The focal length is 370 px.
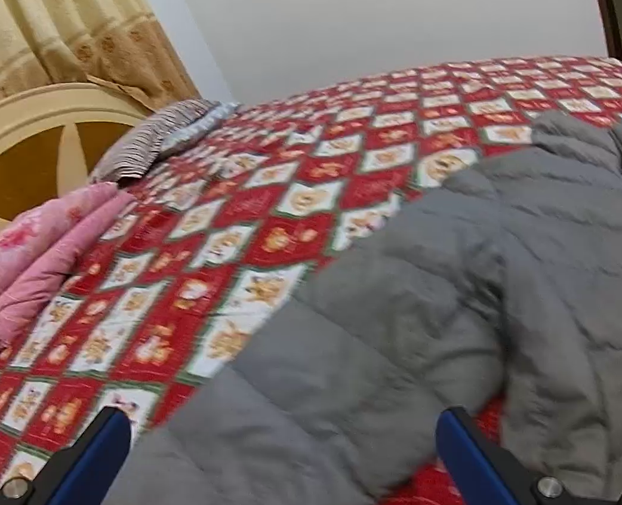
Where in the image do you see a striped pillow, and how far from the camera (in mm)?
(153,137), 1166 mm

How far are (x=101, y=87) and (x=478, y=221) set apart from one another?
1.595m

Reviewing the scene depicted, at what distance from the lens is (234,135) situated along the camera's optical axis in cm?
104.6

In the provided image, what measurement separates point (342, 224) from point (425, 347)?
23.1cm

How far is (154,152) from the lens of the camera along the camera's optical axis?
113.0cm

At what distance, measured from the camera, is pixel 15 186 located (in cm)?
92.2

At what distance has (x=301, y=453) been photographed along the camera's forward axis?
178 millimetres

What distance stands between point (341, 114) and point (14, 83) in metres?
1.209

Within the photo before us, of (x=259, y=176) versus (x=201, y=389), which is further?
(x=259, y=176)

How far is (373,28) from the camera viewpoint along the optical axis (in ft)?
5.931

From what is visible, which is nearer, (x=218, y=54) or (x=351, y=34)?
(x=351, y=34)

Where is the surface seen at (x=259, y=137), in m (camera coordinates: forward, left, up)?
(0.871, 0.121, 0.287)

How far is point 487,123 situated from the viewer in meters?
0.510

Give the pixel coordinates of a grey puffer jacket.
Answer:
(589, 268)

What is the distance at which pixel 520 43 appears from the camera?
5.201 feet

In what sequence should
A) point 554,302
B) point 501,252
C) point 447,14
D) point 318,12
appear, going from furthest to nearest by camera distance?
point 318,12 > point 447,14 > point 501,252 > point 554,302

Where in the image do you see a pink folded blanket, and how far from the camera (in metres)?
(21, 285), 0.509 metres

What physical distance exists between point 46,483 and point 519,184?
1.198 ft

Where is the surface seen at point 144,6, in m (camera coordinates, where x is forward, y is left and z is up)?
(1.446, 0.805, 1.328)

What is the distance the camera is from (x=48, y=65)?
3.417 feet

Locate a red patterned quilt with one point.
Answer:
[231,233]
